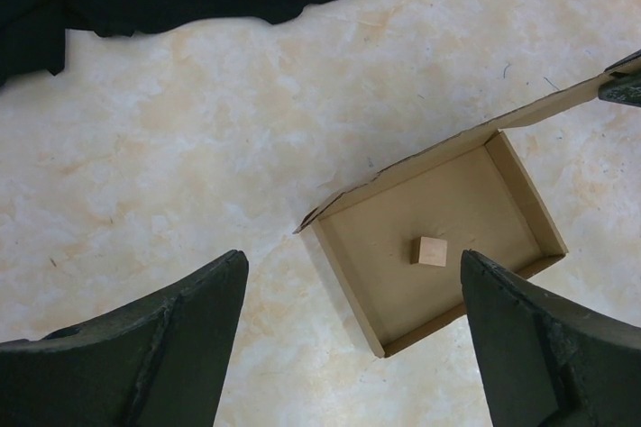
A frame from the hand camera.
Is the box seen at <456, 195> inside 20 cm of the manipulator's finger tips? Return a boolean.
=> False
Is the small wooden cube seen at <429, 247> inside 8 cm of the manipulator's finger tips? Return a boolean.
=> False
